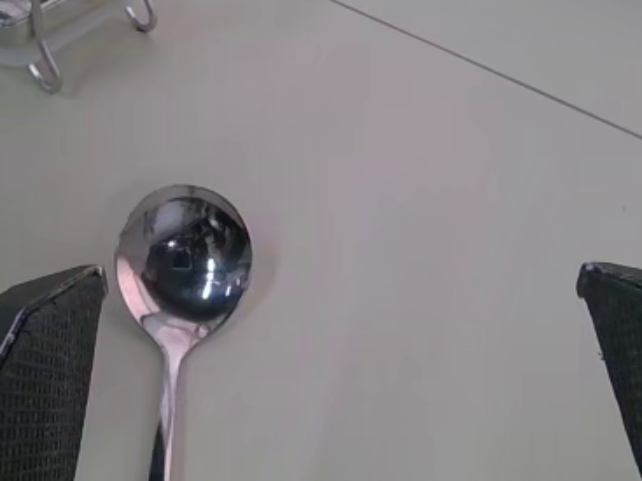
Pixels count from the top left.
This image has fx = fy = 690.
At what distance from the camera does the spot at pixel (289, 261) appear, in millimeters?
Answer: Roughly 235 millimeters.
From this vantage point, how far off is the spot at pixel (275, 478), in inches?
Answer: 7.4 inches from the camera.
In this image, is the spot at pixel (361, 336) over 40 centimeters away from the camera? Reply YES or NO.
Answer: NO
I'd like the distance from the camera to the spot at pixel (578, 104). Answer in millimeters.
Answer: Roughly 344 millimeters from the viewpoint.
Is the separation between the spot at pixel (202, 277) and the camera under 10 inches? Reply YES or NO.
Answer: YES
